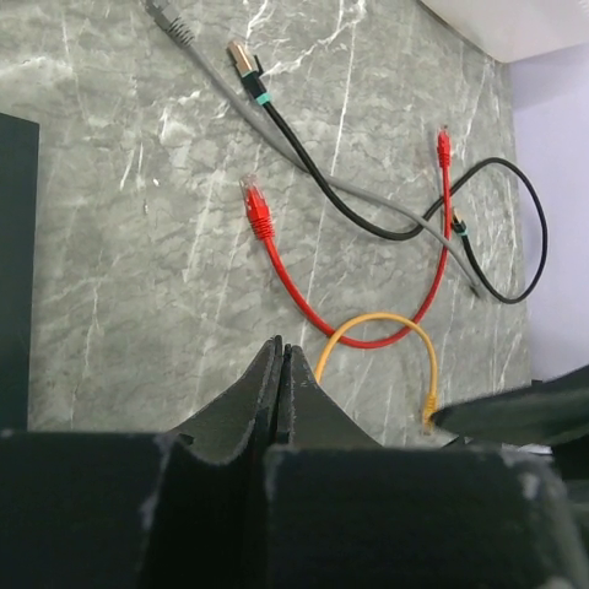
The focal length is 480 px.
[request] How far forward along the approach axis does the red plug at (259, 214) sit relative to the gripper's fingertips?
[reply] Approx. 16.4 cm.
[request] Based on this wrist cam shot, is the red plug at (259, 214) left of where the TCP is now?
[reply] Yes
